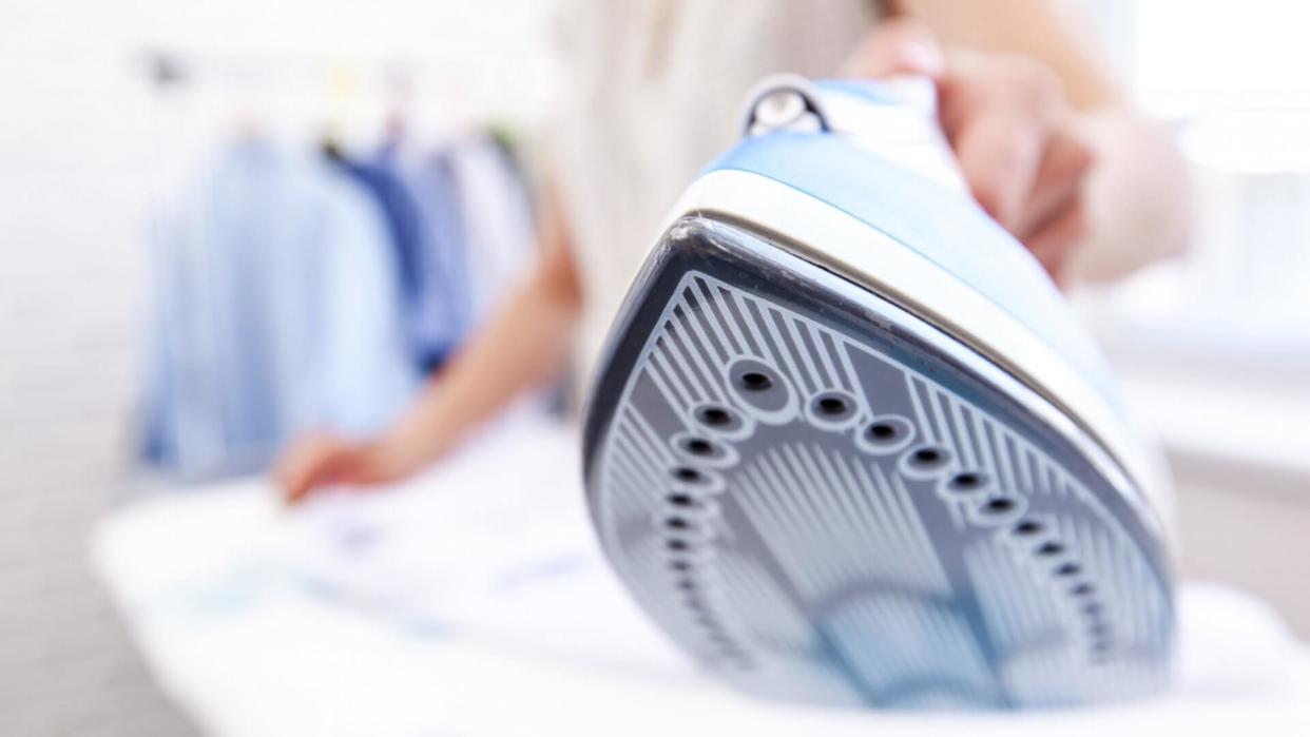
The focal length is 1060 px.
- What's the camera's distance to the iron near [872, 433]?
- ~26.7 cm.
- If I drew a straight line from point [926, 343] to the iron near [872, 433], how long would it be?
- ~3.4 cm.
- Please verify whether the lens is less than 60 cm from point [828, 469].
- Yes.
